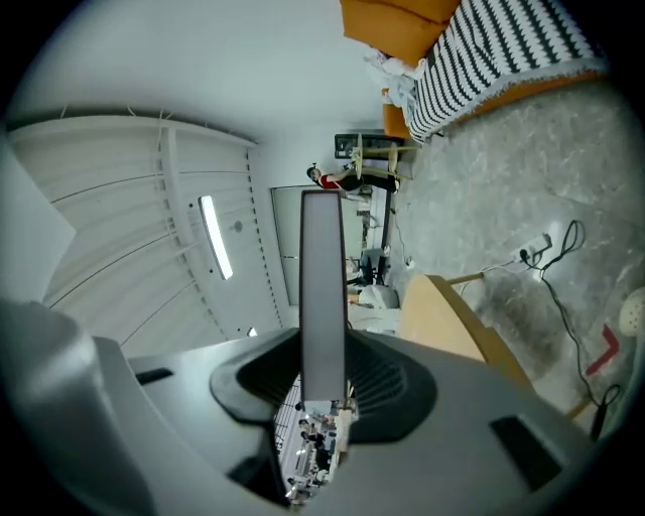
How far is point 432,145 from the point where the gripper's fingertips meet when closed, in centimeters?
186.1

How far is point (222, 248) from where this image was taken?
76.04 inches

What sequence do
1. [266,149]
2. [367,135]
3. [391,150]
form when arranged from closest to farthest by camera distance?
[391,150], [367,135], [266,149]

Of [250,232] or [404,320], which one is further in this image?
[250,232]

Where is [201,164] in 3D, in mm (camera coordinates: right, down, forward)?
(-1803, -1365, 1733)

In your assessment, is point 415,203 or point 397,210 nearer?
point 415,203

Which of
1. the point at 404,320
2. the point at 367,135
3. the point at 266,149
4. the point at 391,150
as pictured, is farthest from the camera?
the point at 266,149

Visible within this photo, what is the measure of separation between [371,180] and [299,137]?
5.579ft

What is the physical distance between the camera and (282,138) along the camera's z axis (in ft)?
8.725

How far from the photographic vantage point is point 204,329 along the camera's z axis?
1946mm

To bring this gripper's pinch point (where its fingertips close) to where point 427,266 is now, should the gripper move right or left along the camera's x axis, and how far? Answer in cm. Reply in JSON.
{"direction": "right", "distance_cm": 109.6}

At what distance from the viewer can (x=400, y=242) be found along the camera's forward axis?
221.3cm

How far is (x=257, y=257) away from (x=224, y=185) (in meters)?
1.898

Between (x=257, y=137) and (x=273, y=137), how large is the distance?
339mm

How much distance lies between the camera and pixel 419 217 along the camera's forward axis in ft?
5.094

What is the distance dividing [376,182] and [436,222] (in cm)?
151.9

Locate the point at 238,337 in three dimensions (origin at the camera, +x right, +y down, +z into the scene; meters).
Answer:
(-1.763, 1.753, 2.792)

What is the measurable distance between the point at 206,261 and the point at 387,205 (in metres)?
3.404

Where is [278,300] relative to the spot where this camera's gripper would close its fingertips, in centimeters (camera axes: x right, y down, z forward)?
(-139.1, 145.9, 472.6)

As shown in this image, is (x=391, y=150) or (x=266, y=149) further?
(x=266, y=149)

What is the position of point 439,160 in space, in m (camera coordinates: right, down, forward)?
(1.079, -0.858, 1.035)

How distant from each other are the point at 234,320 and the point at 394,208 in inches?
148.97

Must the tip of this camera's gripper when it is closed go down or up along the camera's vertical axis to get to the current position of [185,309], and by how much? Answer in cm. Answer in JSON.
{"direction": "down", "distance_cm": 71.9}

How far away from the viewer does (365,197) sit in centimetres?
279.0

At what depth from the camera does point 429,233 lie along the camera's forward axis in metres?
1.338

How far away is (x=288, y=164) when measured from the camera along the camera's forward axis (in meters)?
2.920

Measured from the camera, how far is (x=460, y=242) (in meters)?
0.880
